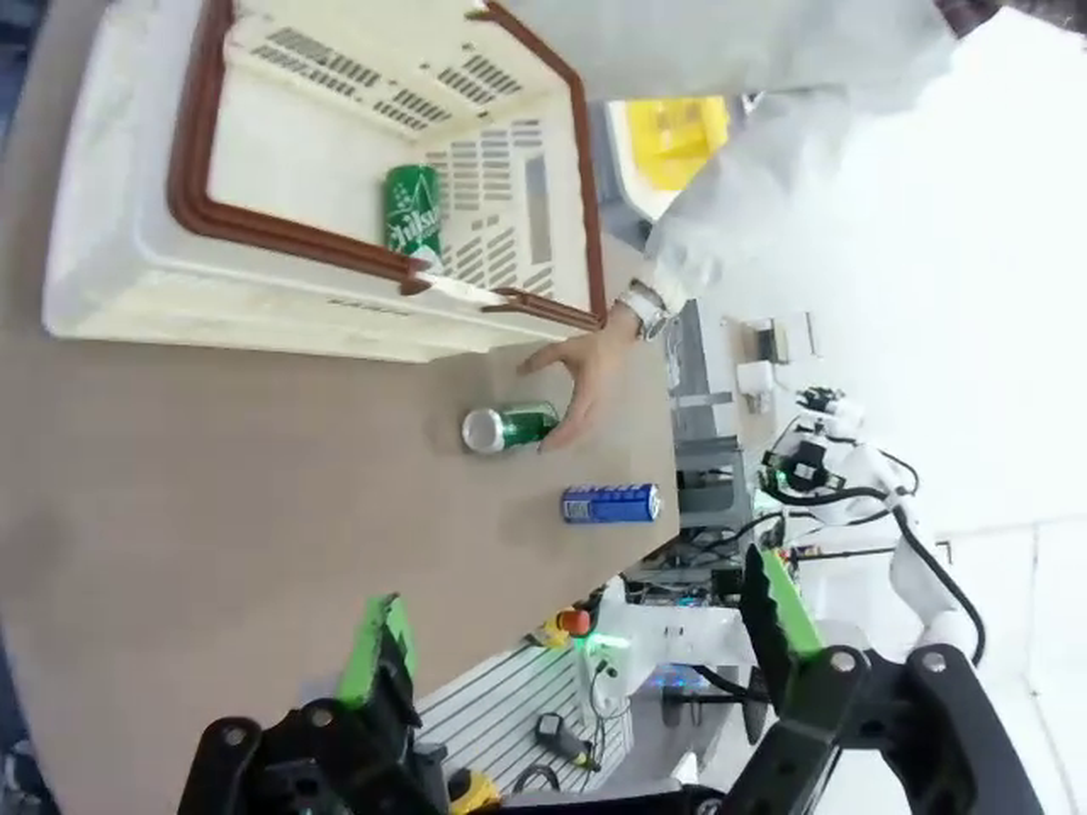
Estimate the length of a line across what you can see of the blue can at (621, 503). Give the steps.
Real span ≈ 13.5 cm
Opposite edges: (561, 505), (659, 502)
Span in pixels = √((659 - 561)² + (505 - 502)²) = 98 px
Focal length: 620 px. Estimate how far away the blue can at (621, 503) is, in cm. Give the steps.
Depth = focal length × real span / span in pixels = 620 × 13.5 / 98 = 85.4 cm
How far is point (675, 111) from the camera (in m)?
1.196
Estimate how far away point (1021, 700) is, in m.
3.253
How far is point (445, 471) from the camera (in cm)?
62.8
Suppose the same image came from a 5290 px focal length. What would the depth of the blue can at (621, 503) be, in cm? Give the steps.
Depth = focal length × real span / span in pixels = 5290 × 13.5 / 98 = 728.7 cm
